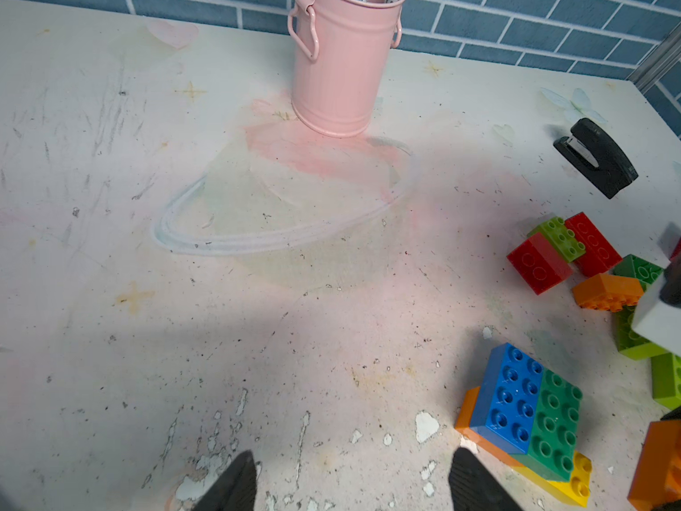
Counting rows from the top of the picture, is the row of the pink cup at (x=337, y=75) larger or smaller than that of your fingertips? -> smaller
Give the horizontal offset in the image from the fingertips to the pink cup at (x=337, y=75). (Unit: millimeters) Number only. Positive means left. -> 15
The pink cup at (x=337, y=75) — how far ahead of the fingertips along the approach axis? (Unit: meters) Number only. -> 0.266
